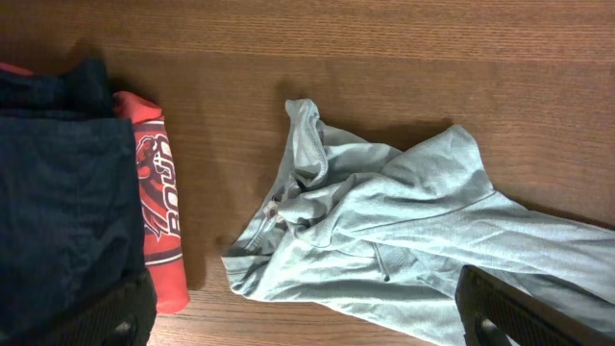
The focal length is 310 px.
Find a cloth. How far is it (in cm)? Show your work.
Pixel: (135, 109)
Edges: (136, 95), (179, 311)
Size in pixels = √((179 − 136)² + (311 − 95)²) = 220 px
Actual size ≈ 20.2 cm
Depth = focal length × actual size ÷ size in pixels = 310 × 20.2 ÷ 220 = 28.5 cm
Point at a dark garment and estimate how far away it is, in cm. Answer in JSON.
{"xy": [71, 219], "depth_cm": 24.2}
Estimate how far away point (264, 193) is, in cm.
30.0
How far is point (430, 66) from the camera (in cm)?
27.5
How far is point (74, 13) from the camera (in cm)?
30.0
